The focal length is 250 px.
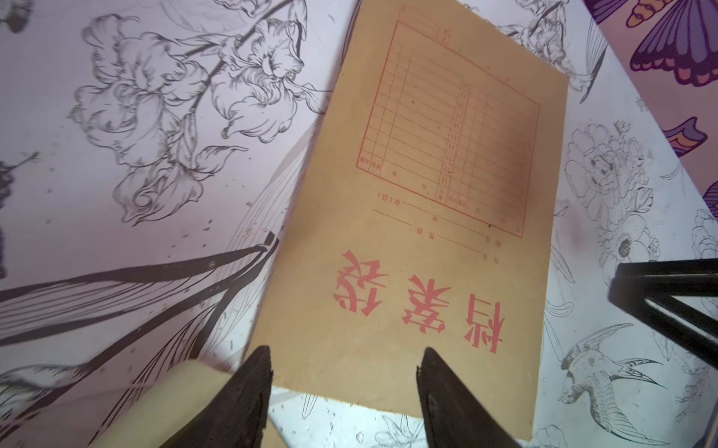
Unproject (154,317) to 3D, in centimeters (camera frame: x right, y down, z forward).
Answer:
(-11.4, 5.5, 15.0)

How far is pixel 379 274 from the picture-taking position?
0.632 ft

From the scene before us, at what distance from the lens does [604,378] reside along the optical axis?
24.3 cm

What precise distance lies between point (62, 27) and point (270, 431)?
267 mm

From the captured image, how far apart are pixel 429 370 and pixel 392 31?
0.814 feet

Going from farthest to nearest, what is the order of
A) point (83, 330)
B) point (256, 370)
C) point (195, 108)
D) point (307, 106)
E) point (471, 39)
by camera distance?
point (471, 39), point (307, 106), point (195, 108), point (83, 330), point (256, 370)

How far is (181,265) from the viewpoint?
0.157 meters

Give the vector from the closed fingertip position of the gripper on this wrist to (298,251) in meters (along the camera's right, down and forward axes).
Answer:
(-0.035, -0.030, 0.082)

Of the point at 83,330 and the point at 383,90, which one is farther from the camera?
the point at 383,90

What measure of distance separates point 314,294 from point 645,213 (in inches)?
15.34

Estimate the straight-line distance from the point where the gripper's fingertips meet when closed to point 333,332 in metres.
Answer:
0.087

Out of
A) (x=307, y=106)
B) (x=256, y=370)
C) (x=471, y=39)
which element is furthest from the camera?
(x=471, y=39)

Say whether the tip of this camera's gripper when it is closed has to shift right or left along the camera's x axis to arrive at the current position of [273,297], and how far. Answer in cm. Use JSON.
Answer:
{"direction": "left", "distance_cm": 5.0}

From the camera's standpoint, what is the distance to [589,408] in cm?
23.3

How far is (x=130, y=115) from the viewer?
15.9 cm

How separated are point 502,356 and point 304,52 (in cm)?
28.7

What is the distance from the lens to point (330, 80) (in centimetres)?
20.2

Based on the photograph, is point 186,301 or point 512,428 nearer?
point 186,301

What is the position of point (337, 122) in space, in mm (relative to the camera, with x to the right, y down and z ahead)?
(-7, -71, 198)

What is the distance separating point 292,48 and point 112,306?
0.660ft

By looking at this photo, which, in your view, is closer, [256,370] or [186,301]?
[256,370]

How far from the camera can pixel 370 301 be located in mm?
188

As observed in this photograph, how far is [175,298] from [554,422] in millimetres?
318

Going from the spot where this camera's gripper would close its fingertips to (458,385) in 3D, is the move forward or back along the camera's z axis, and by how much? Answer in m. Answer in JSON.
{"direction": "back", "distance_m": 0.022}

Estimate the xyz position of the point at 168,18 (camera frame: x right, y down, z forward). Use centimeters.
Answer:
(-12.3, -12.9, 17.3)

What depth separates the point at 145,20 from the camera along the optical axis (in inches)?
6.63

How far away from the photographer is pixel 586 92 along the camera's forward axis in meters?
0.292
